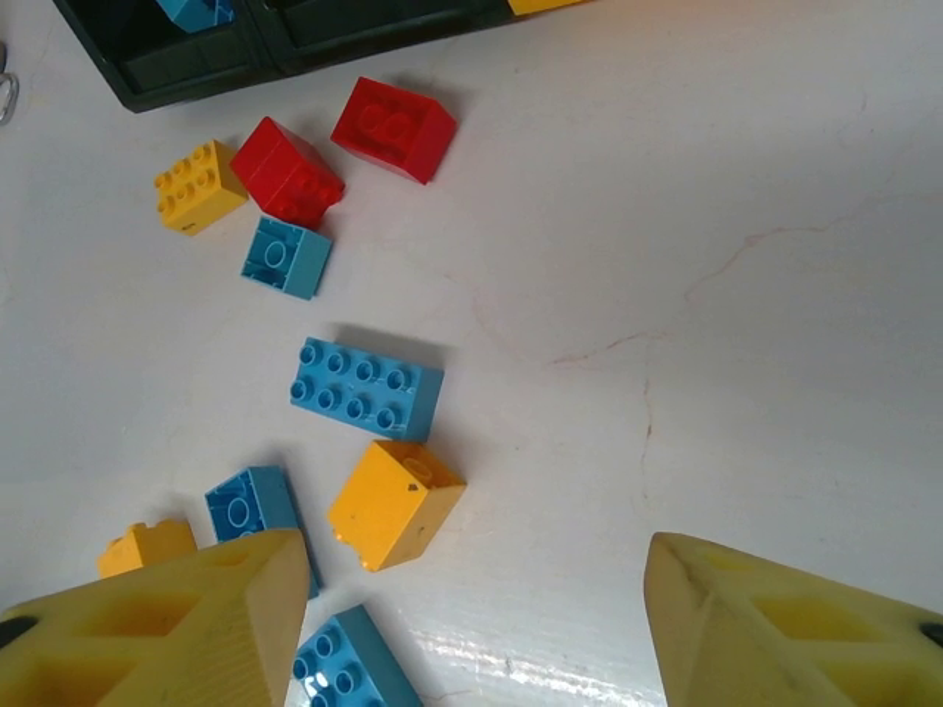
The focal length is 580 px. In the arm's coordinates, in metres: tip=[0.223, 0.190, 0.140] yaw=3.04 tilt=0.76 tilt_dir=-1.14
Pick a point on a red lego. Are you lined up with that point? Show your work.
Red lego: at (398, 128)
Spot straight below the gripper: (631, 503)
Offset right in the image ~ -0.090 m
Offset up in the image ~ 0.159 m
Image right, in the arm's axes = (cos(yaw), sin(yaw)) = (cos(3.04), sin(3.04)) = (-0.995, 0.101)
Image up, in the arm's axes = (-sin(yaw), cos(yaw)) = (-0.101, -0.995)
Move = offset right * image right + offset up * image up = -0.090 * (-0.995, 0.101) + 0.159 * (-0.101, -0.995) = (0.073, -0.167) m
Target = tip + move = (0.223, 0.190) + (0.073, -0.167) = (0.296, 0.023) m
Length of the move = sqrt(0.073**2 + (-0.167)**2) = 0.182 m
Lined up (within 0.02 m)? 0.182 >= 0.02, so no
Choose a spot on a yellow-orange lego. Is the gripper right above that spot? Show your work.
Yellow-orange lego: at (401, 492)
Spot straight below the gripper: (631, 503)
Offset right in the image ~ -0.077 m
Offset up in the image ~ 0.003 m
Image right, in the arm's axes = (cos(yaw), sin(yaw)) = (cos(3.04), sin(3.04)) = (-0.995, 0.101)
Image up, in the arm's axes = (-sin(yaw), cos(yaw)) = (-0.101, -0.995)
Move = offset right * image right + offset up * image up = -0.077 * (-0.995, 0.101) + 0.003 * (-0.101, -0.995) = (0.076, -0.011) m
Target = tip + move = (0.223, 0.190) + (0.076, -0.011) = (0.299, 0.179) m
Length of the move = sqrt(0.076**2 + (-0.011)**2) = 0.077 m
Lined up (within 0.02 m)? 0.077 >= 0.02, so no
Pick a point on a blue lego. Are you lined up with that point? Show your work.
Blue lego: at (385, 396)
Spot straight below the gripper: (631, 503)
Offset right in the image ~ -0.094 m
Offset up in the image ~ 0.041 m
Image right, in the arm's axes = (cos(yaw), sin(yaw)) = (cos(3.04), sin(3.04)) = (-0.995, 0.101)
Image up, in the arm's axes = (-sin(yaw), cos(yaw)) = (-0.101, -0.995)
Move = offset right * image right + offset up * image up = -0.094 * (-0.995, 0.101) + 0.041 * (-0.101, -0.995) = (0.089, -0.050) m
Target = tip + move = (0.223, 0.190) + (0.089, -0.050) = (0.312, 0.140) m
Length of the move = sqrt(0.089**2 + (-0.050)**2) = 0.102 m
Lined up (within 0.02 m)? 0.102 >= 0.02, so no
